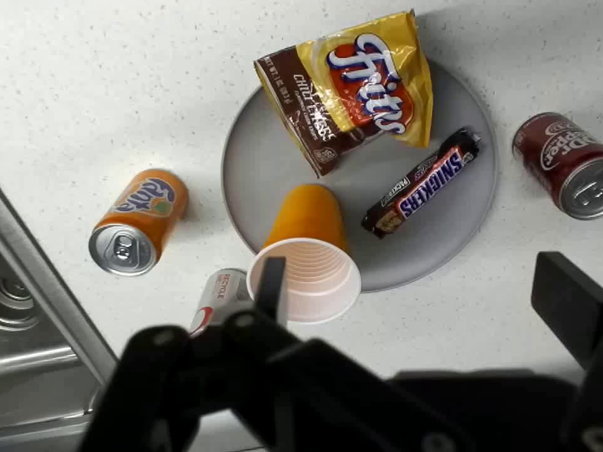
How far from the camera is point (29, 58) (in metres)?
0.405

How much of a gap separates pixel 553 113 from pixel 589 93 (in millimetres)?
37

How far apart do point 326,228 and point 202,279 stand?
212 millimetres

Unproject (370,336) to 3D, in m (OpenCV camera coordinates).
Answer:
(0.086, 0.137, 0.566)

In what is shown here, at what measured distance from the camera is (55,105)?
1.398ft

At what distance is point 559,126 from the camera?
0.377m

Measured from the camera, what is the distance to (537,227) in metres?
0.477

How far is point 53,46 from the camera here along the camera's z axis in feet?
1.308

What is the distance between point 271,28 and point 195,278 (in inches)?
11.12

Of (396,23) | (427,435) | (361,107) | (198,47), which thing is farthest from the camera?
(198,47)

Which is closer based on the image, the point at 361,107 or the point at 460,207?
the point at 361,107

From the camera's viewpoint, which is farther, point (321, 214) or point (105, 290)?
point (105, 290)

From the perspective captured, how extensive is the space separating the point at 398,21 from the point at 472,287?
321 millimetres

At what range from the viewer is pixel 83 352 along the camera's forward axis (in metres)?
0.593

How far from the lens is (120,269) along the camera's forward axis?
392 mm

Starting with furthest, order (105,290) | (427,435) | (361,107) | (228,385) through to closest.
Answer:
1. (105,290)
2. (361,107)
3. (228,385)
4. (427,435)

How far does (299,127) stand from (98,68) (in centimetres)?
18.2

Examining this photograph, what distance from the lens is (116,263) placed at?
1.275 feet

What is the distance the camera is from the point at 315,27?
0.382 m

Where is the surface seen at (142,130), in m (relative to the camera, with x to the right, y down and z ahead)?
(-0.148, -0.089, 0.436)

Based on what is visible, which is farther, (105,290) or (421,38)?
(105,290)

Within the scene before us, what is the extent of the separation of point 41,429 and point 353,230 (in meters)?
0.564

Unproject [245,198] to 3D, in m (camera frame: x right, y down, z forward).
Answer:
(-0.055, -0.028, 0.461)
